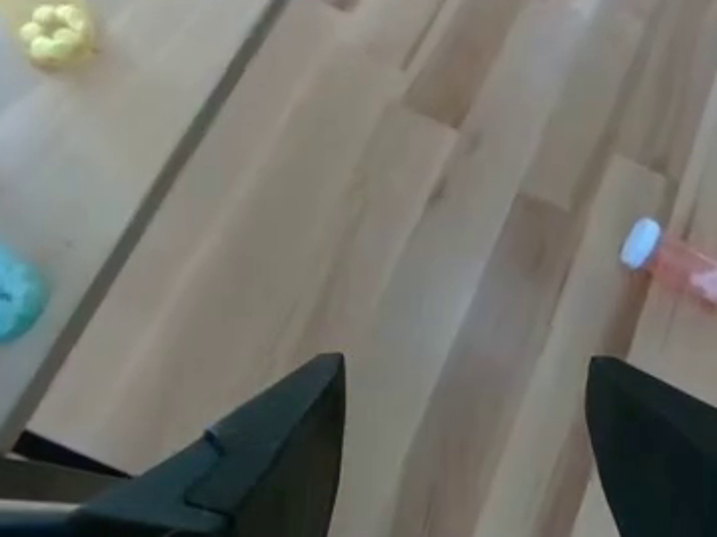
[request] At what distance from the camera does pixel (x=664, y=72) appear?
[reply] 39.3 cm
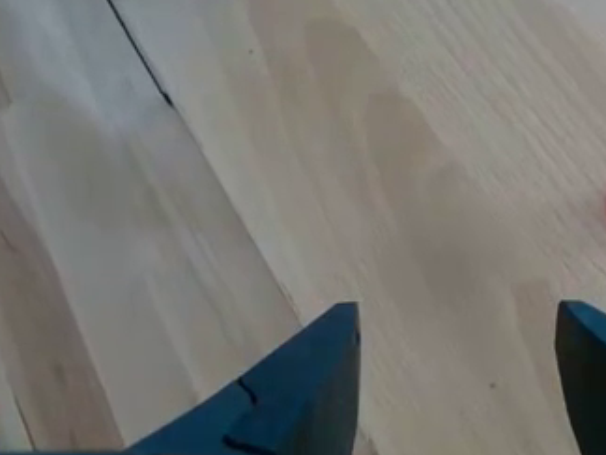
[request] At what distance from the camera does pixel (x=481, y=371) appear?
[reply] 19.3 cm
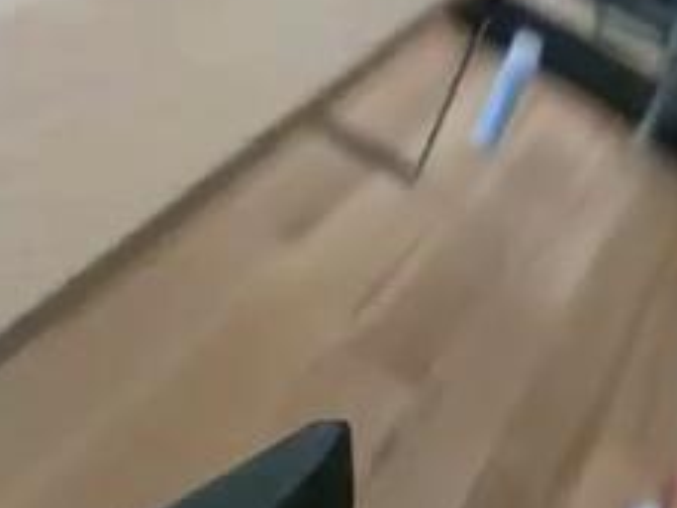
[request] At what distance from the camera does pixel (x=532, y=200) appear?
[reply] 59.3 cm
